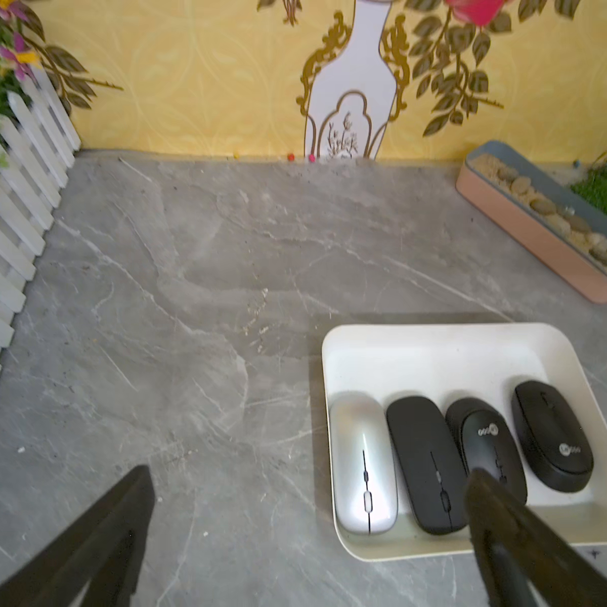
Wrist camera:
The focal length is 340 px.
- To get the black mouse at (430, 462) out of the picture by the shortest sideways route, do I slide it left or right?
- Right
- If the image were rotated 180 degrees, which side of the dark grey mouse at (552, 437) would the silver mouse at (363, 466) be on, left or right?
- Right
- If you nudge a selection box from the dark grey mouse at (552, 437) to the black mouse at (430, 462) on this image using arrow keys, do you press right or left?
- Left
